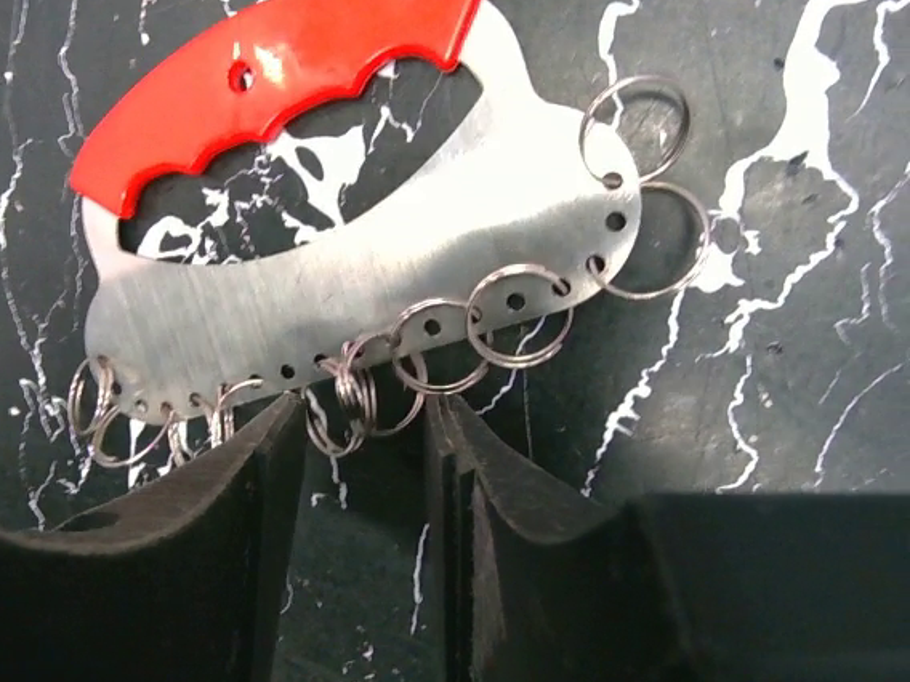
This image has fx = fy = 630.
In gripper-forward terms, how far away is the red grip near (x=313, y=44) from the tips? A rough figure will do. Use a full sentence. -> In the gripper's forward direction, the gap from the tips to the red grip measures 6 centimeters.
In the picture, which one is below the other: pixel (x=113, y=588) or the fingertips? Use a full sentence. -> Pixel (x=113, y=588) appears below the fingertips in the picture.
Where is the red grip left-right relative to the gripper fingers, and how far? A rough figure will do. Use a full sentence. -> The lateral move that lines the hand up with the red grip is 1 centimeter left.
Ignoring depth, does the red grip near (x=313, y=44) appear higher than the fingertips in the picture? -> Yes.
